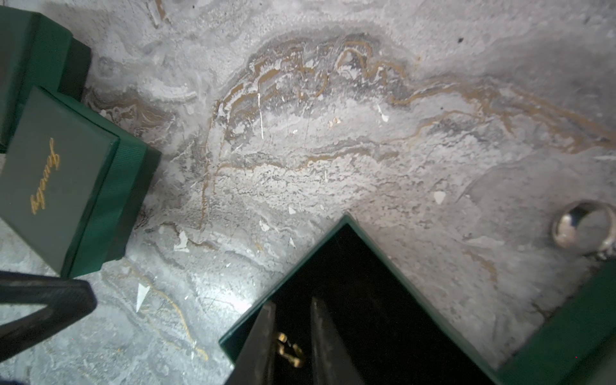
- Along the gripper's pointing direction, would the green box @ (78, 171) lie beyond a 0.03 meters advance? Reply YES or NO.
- YES
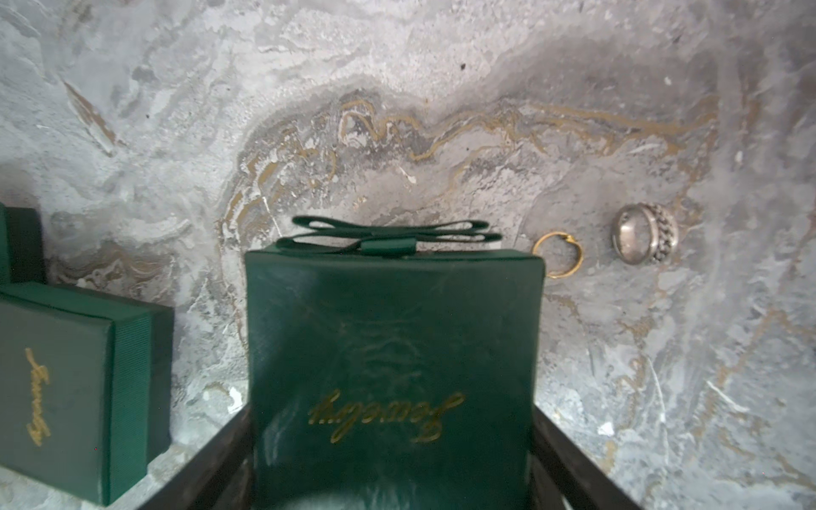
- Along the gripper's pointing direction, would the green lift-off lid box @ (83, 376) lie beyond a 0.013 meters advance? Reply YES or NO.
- YES
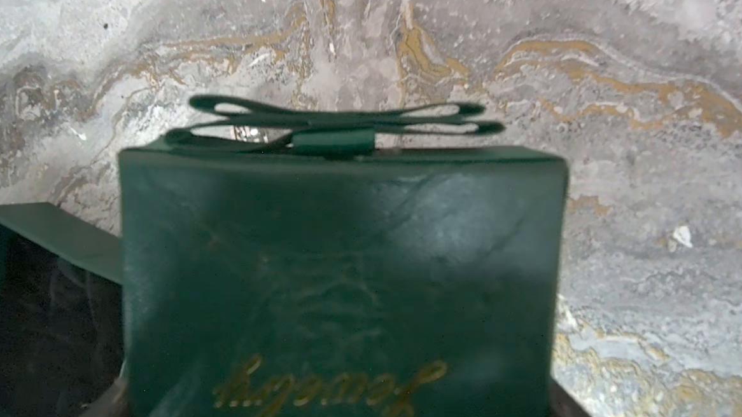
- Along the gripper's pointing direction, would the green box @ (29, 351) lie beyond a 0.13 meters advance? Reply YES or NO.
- NO
